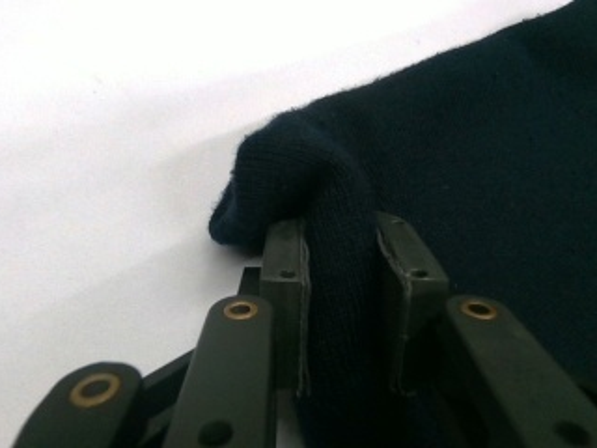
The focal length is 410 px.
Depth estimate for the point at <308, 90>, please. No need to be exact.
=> Approximately 16 cm.
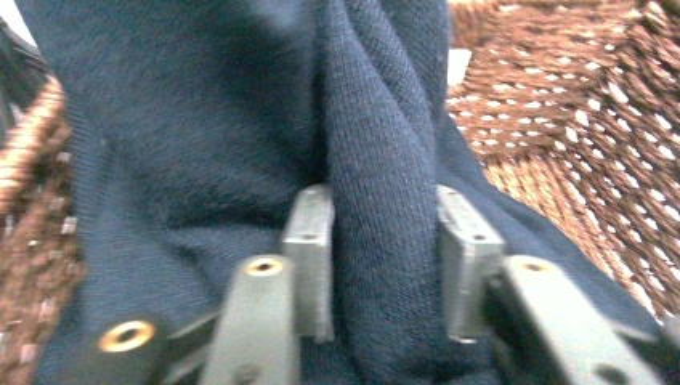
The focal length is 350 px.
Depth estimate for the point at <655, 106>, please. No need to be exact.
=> Approximately 17 cm.
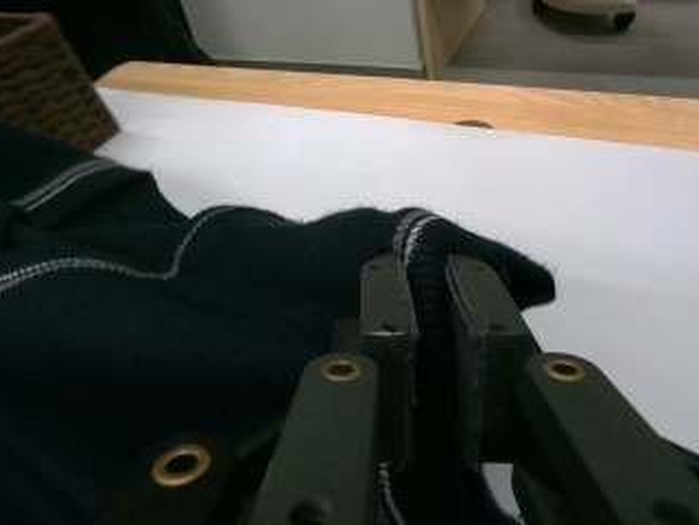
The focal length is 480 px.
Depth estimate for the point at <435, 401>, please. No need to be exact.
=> Approximately 9 cm.
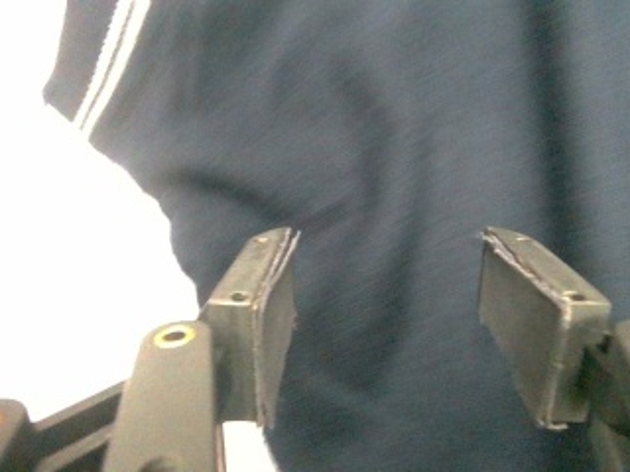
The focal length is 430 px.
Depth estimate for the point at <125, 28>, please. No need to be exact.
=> Approximately 19 cm.
